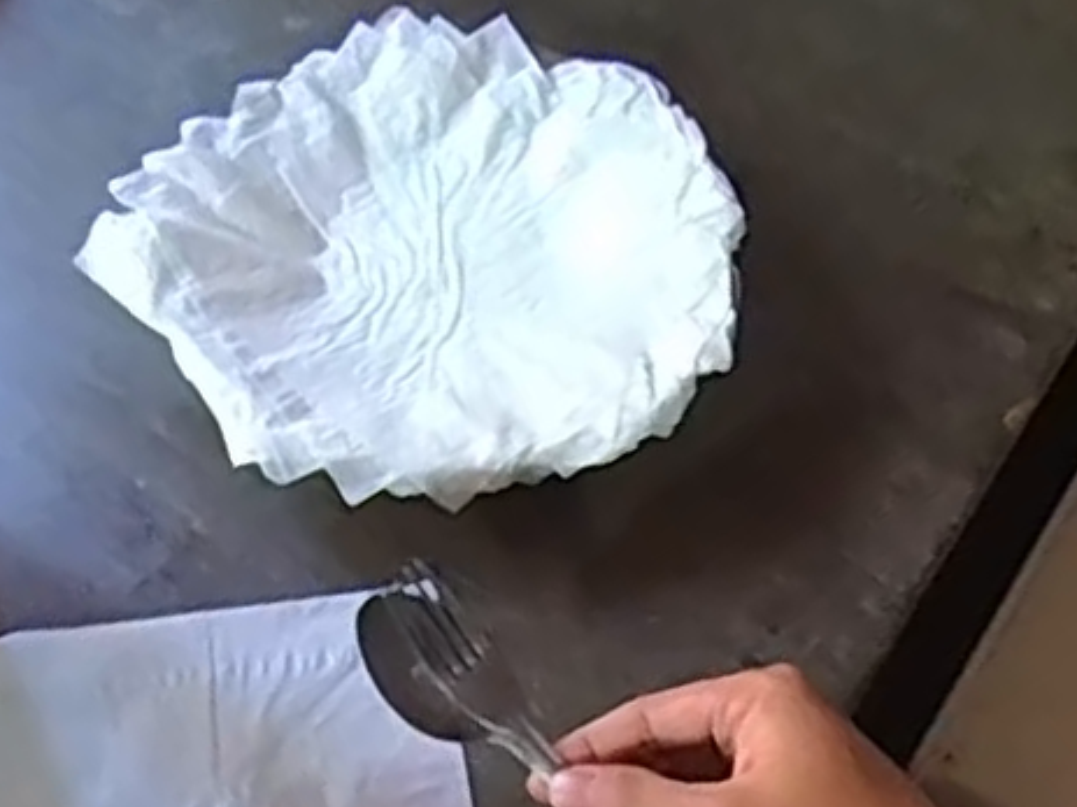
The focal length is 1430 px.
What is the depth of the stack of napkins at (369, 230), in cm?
60.5
